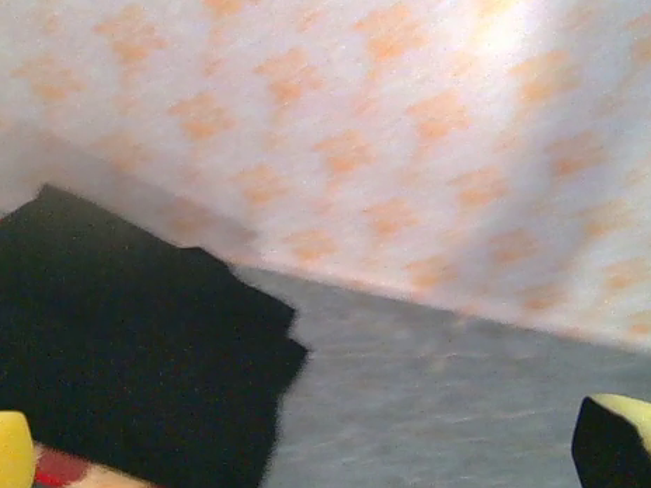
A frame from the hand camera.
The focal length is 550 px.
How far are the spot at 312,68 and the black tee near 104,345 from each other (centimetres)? 28.8
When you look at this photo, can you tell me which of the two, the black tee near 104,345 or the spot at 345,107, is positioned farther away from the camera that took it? spot at 345,107
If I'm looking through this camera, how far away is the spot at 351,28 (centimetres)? 45.9
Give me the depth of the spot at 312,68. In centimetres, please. 48.2
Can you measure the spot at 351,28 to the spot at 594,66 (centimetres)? 21.3
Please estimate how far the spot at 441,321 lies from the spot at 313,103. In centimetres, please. 29.4
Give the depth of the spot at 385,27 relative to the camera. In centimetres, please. 45.9
